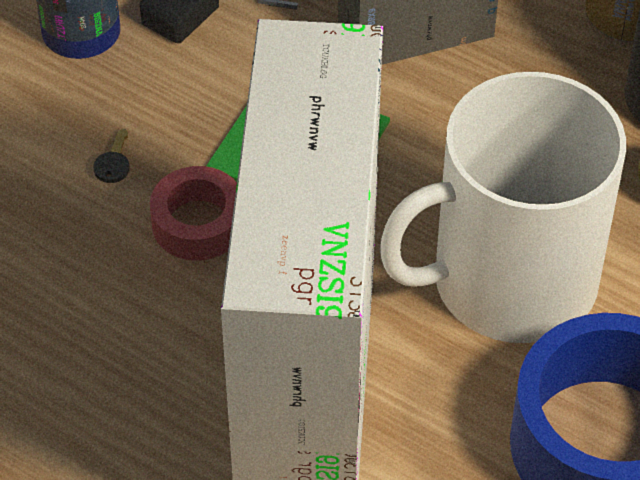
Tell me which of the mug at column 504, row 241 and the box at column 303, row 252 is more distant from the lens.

The more distant is the mug.

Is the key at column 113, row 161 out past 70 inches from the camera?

no

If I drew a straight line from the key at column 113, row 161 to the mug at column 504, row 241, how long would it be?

Close to 9.9 inches.

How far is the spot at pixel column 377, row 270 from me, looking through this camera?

Maybe 41.3 inches.

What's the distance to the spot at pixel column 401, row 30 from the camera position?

Looks like 44.1 inches.

